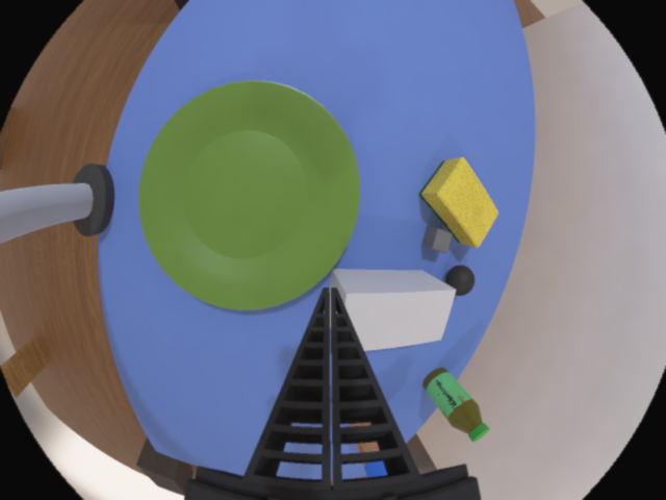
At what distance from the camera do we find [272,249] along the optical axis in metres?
0.210

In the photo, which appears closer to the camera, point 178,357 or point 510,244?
point 178,357

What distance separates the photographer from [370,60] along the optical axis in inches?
7.26

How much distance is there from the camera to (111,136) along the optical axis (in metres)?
0.559

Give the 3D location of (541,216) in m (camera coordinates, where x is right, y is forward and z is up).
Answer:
(0.589, 0.414, 0.095)

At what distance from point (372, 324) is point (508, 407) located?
0.592 metres

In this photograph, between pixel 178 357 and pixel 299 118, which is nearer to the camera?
pixel 299 118

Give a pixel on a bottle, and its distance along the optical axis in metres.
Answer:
(455, 403), 0.229 metres

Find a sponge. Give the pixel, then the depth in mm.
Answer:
(460, 201), 200 mm

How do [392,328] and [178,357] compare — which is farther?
[178,357]

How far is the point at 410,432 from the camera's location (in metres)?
0.355

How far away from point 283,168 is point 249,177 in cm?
3.4

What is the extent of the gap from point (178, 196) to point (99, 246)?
0.155m

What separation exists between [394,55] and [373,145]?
0.134 m

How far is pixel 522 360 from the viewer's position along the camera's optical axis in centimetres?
36.9

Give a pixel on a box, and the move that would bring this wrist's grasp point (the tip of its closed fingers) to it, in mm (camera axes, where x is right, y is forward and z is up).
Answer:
[393,305], offset (54, 44, -21)

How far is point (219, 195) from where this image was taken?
18.8 centimetres

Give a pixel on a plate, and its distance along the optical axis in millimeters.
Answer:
(249, 195), 194 millimeters

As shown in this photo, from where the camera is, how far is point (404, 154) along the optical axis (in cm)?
21.7

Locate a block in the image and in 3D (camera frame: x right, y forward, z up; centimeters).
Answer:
[436,239], at (11.2, 22.0, 1.2)

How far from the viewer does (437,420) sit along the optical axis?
552 millimetres

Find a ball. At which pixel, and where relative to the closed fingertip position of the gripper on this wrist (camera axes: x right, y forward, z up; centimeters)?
(460,279), offset (15.3, 9.5, -0.9)

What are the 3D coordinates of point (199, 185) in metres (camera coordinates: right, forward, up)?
(-0.132, 0.182, 0.063)
